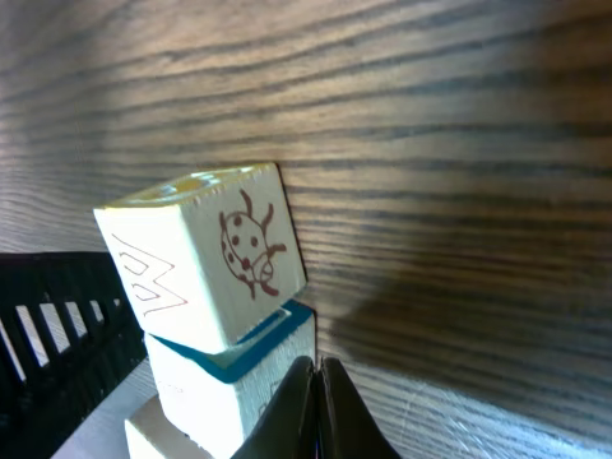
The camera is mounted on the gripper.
From where the camera stands, is pixel (86, 371) or pixel (499, 180) closer?
pixel (499, 180)
From where the camera stands, is pixel (367, 27) or pixel (357, 264) closer?
pixel (367, 27)
Tell me how far into the scene pixel (307, 42) sits, measured from the camera.
0.076m
distance from pixel (357, 264) to pixel (367, 27)?
0.046m
What depth does the camera see pixel (471, 366) at?
0.082m
Between pixel (86, 371) and pixel (499, 180), what's the distance?
0.096m
